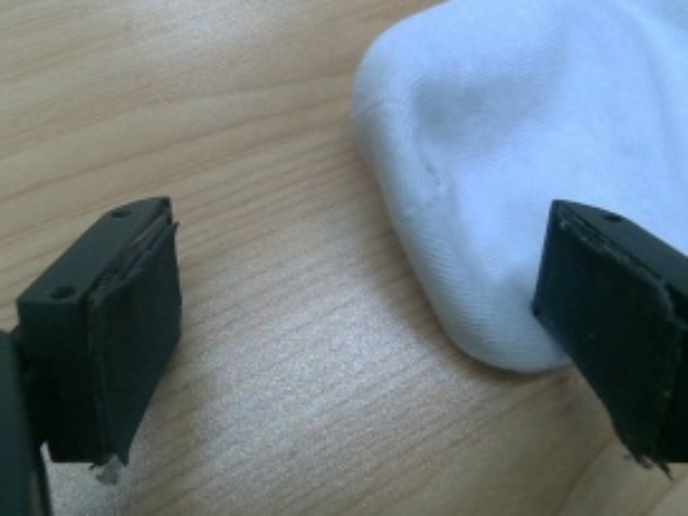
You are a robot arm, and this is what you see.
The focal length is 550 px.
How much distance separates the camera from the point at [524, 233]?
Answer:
101 mm
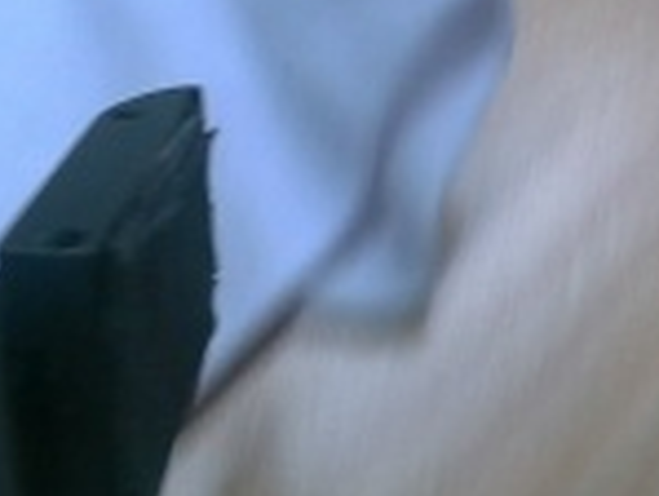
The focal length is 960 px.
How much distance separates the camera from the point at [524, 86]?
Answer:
166 mm
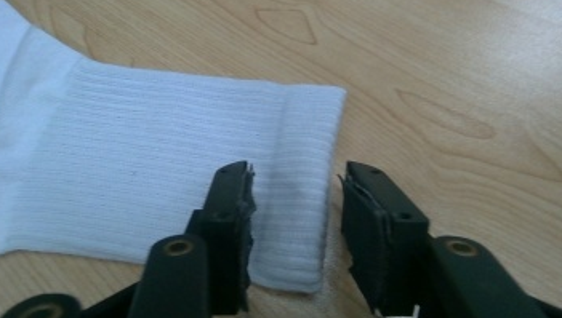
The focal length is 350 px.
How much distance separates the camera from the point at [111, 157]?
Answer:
119 mm
